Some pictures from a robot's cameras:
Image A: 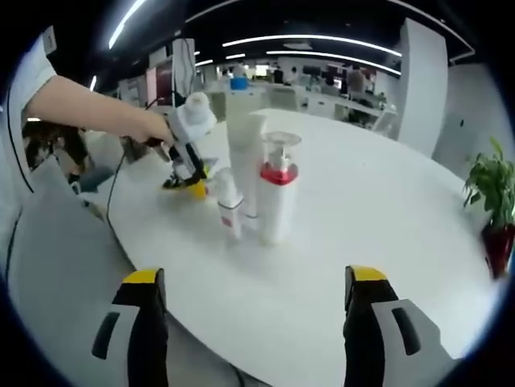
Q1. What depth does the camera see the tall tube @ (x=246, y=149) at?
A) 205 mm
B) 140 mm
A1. A

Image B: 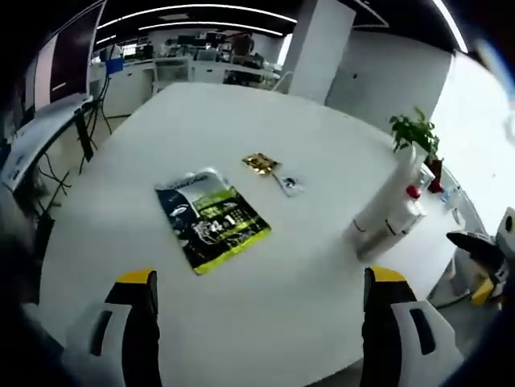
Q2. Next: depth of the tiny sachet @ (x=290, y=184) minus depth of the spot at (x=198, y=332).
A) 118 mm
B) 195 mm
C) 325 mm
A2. B

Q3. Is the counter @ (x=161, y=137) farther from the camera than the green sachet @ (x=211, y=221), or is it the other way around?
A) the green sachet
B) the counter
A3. B

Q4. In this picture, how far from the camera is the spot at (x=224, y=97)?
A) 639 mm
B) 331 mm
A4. A

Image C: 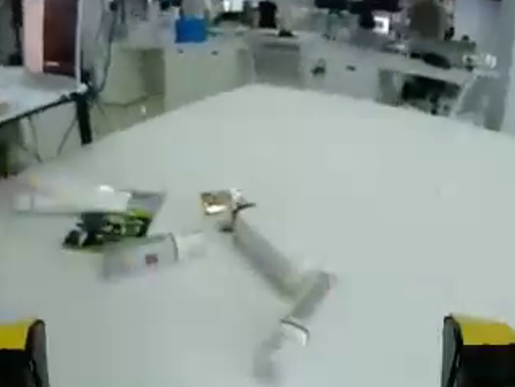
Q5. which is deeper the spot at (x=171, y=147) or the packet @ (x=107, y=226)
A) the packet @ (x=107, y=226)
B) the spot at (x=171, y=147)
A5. B

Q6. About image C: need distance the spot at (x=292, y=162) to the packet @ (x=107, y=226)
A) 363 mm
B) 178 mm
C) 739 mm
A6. A

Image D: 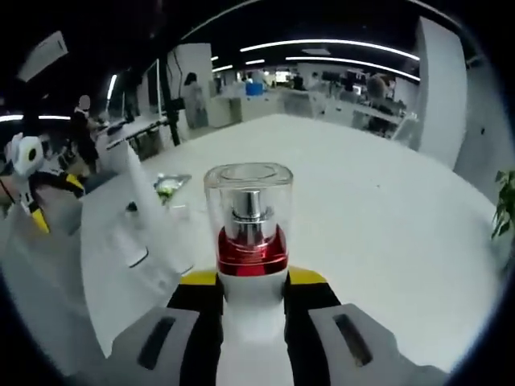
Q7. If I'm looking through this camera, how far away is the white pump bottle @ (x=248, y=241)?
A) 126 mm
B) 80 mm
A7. B

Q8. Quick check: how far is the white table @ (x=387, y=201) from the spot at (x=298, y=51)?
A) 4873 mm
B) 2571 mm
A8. A

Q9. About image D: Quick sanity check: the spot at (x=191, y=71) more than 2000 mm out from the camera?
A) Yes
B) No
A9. A

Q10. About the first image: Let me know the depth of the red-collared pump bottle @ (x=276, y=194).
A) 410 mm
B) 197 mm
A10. B

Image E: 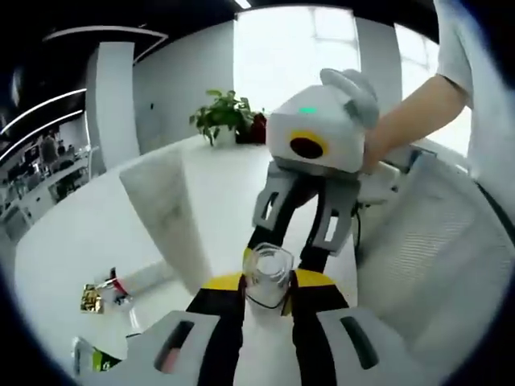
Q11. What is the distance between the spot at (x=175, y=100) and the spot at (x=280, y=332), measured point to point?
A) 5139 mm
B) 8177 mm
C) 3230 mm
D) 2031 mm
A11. C

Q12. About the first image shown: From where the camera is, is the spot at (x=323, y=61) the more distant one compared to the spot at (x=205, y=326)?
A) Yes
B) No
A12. A

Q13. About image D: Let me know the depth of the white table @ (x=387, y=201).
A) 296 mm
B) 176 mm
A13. A

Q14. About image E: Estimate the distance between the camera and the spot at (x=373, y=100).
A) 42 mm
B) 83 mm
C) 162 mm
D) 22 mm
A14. B

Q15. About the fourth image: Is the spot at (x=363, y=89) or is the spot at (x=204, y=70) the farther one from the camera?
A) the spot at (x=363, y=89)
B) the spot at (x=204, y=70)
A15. B

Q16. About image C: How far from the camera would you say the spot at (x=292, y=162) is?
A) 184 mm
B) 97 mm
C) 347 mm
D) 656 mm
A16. D

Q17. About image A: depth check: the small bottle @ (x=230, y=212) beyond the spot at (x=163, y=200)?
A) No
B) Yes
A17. A

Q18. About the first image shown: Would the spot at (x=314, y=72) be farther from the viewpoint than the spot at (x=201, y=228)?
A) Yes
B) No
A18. A

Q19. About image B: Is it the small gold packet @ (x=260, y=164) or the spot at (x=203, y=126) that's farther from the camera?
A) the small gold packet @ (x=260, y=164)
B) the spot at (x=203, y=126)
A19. B

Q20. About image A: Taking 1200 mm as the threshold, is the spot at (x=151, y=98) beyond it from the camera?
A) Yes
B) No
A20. B

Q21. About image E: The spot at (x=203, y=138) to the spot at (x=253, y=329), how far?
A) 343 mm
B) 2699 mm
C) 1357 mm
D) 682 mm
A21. C

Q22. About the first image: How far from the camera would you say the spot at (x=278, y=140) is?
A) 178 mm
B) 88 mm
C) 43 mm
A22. A

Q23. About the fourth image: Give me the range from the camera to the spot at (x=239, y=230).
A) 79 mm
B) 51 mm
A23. A

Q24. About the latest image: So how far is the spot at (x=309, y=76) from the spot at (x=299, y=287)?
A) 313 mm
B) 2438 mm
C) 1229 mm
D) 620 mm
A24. B

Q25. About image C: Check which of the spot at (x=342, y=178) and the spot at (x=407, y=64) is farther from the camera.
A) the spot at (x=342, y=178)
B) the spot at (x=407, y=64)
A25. B

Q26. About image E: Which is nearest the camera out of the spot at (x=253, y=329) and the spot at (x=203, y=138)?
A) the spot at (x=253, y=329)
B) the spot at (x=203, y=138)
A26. A

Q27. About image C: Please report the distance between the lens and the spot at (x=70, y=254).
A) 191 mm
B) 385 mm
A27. B

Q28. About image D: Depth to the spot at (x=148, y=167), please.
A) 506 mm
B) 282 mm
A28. A

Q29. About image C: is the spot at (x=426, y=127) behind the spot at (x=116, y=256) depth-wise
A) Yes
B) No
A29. A

